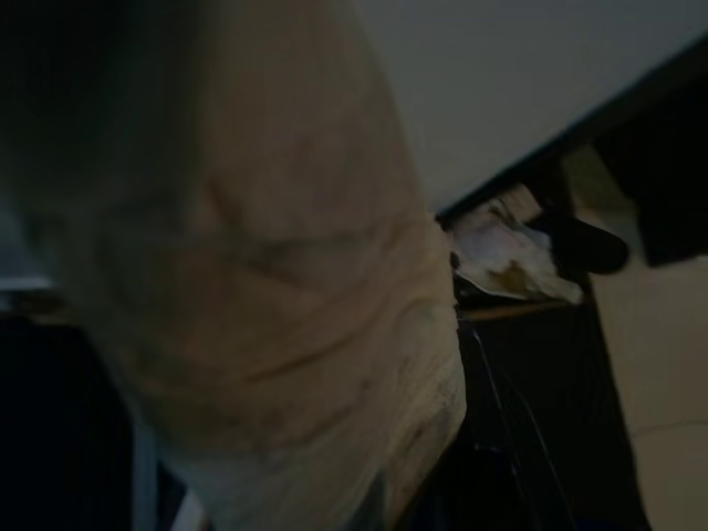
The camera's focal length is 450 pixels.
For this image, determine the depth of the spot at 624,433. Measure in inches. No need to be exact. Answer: 34 in
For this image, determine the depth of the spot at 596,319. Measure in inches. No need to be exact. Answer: 35 in
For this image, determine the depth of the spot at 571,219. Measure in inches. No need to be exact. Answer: 33 in
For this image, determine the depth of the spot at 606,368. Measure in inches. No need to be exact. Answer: 34 in
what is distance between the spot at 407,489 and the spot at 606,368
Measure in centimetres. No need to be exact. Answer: 96 cm
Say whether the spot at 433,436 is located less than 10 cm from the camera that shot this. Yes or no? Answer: Yes
